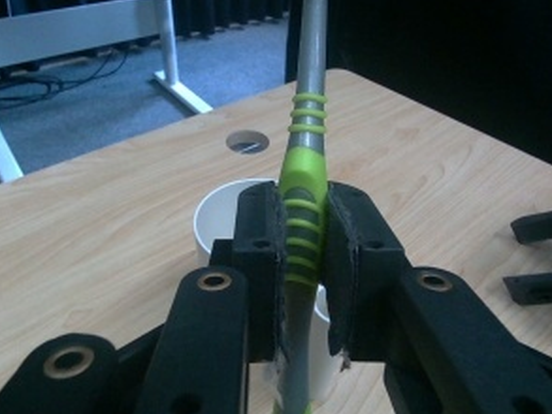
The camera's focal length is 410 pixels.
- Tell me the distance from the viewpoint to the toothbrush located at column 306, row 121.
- Around 10.7 centimetres
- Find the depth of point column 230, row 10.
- Around 213.9 centimetres
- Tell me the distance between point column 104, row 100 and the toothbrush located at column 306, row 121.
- Around 170.7 centimetres
